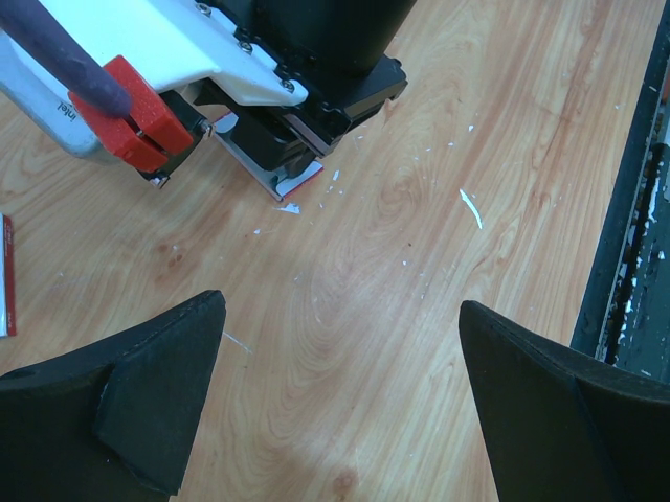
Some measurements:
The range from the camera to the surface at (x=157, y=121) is 10 cm.
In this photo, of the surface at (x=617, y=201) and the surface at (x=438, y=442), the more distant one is the surface at (x=617, y=201).
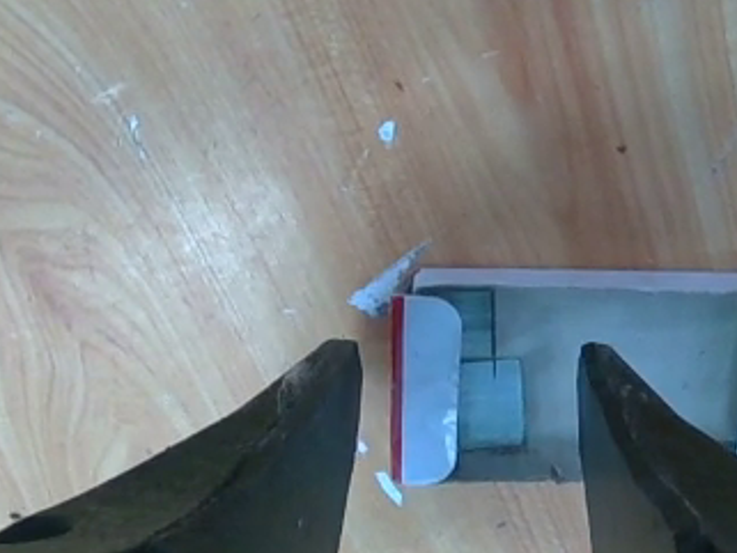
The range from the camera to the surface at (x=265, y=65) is 14 cm.
